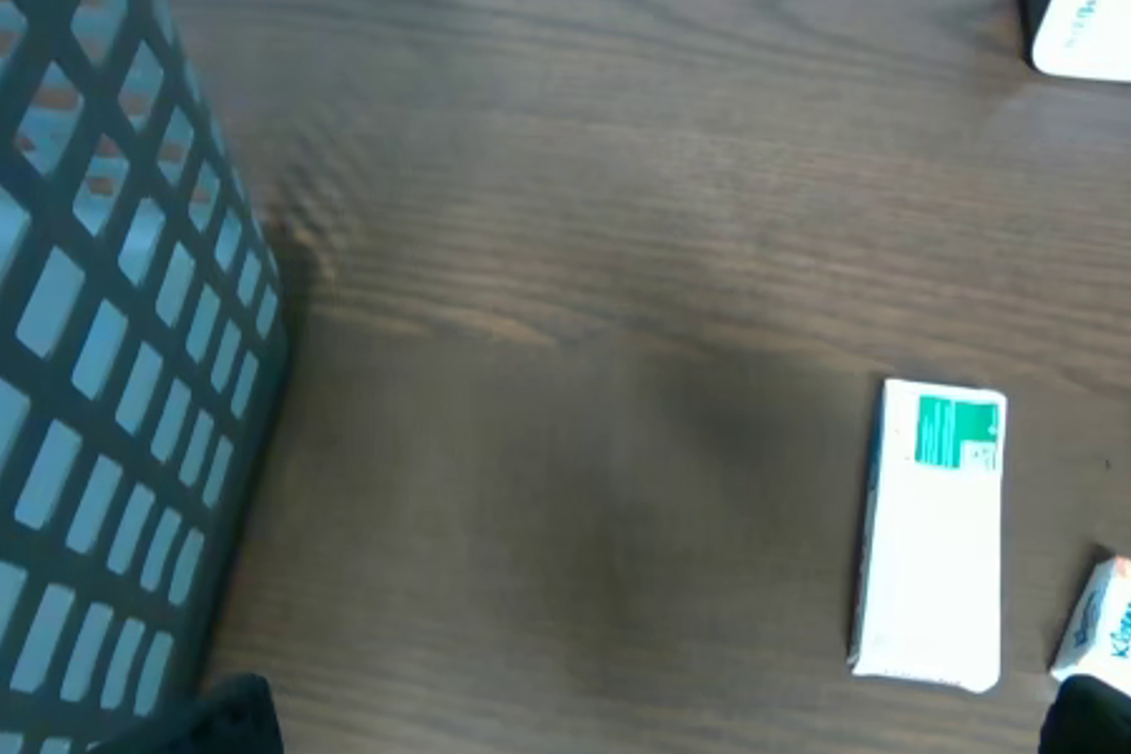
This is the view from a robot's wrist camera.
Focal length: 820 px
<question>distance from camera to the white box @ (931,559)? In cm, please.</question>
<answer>Roughly 31.7 centimeters from the viewpoint.</answer>
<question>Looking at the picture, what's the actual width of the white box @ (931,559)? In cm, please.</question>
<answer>It measures about 5.2 centimeters.</answer>
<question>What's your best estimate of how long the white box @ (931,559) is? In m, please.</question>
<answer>Probably 0.122 meters.</answer>
